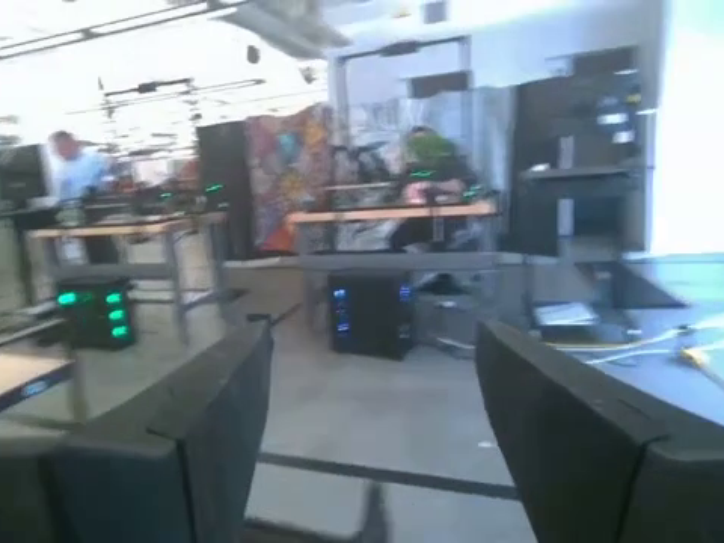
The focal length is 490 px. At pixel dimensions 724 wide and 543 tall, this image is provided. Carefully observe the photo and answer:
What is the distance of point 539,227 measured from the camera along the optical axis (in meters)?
3.271

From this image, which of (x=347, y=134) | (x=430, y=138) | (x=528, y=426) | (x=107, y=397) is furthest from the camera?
(x=347, y=134)

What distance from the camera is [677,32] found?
3889 mm

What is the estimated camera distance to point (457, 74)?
3.427m

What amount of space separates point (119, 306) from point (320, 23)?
272.5cm

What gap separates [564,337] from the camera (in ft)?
9.590

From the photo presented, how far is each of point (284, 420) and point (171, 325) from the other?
170.9 centimetres

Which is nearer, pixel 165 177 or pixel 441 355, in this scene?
pixel 441 355

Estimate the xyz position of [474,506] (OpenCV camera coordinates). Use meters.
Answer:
(0.371, 0.783, 1.668)

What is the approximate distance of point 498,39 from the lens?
3917mm

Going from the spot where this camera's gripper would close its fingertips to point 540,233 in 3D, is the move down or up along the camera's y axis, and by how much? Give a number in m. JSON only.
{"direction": "up", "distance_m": 0.269}

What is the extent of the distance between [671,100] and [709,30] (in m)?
0.530

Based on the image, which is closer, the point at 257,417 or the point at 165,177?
the point at 257,417

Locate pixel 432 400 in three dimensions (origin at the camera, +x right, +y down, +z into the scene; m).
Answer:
(0.331, 0.619, 2.392)

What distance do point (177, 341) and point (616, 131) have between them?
9.890 feet

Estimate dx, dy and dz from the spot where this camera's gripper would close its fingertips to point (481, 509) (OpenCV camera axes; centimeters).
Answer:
(38.9, 76.5, 153.9)

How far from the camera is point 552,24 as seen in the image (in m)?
3.891

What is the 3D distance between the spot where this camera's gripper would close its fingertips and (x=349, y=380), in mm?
2600

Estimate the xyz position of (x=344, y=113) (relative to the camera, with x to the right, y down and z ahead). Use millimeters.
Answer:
(-136, -1176, 3654)

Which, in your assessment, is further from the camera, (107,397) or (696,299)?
(696,299)

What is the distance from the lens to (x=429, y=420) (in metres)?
2.224

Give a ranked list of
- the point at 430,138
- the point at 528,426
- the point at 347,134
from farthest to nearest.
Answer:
1. the point at 347,134
2. the point at 430,138
3. the point at 528,426

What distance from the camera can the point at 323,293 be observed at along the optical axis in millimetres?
3298

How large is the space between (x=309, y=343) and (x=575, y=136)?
200.8cm

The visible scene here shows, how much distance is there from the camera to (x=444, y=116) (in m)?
3.478

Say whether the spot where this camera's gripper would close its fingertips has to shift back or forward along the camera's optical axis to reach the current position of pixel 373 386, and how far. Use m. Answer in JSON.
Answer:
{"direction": "forward", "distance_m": 2.460}

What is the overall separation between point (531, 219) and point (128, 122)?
3319mm
